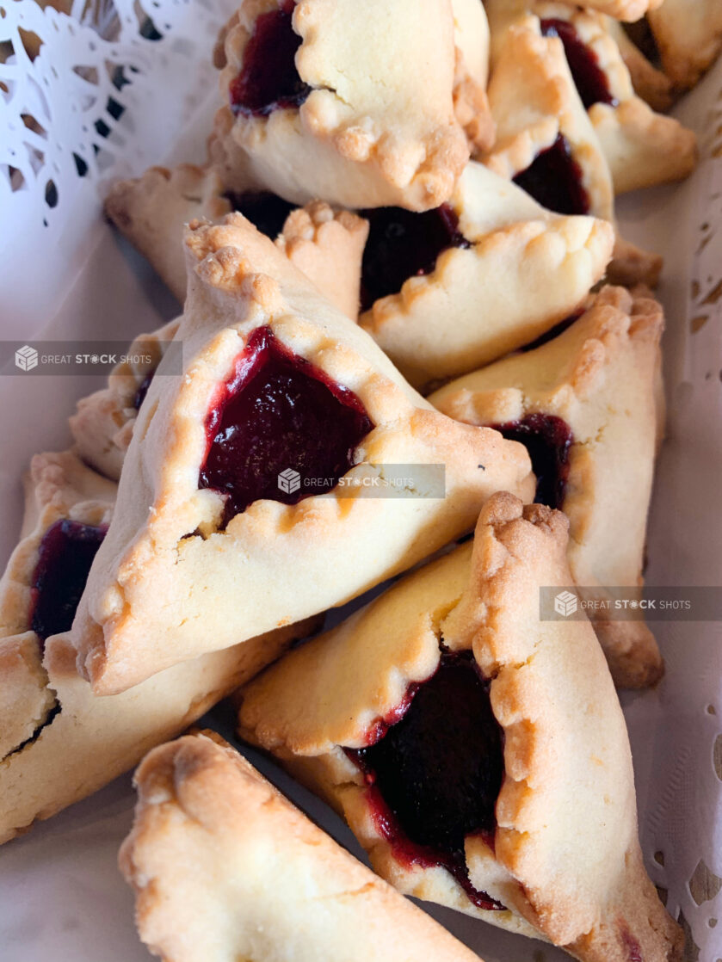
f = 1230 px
| distance from camera to the golden brown pastry crust at (266, 530) | 17.6cm. |
| the dark red fruit filling at (437, 771) z distance from camera | 18.4cm. |
| the point at (721, 609) distance from lens | 20.2cm. |
| the point at (446, 752) depth (from camera) | 18.3cm. |
| depth at the point at (310, 788) | 20.3cm. |
| the point at (379, 555) depth (from camera) | 18.8cm. |
| the golden brown pastry crust at (266, 530) → the point at (446, 752) length | 4.3cm. |
